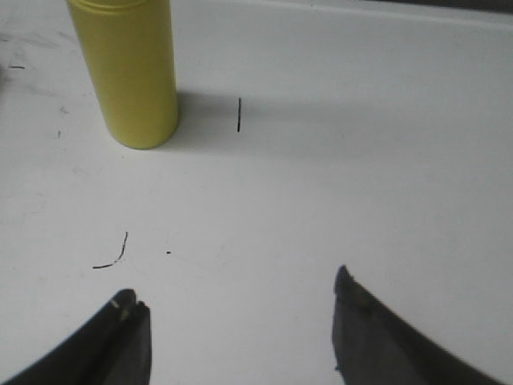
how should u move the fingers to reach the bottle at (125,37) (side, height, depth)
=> left 0.069m, up 0.071m, forward 0.183m
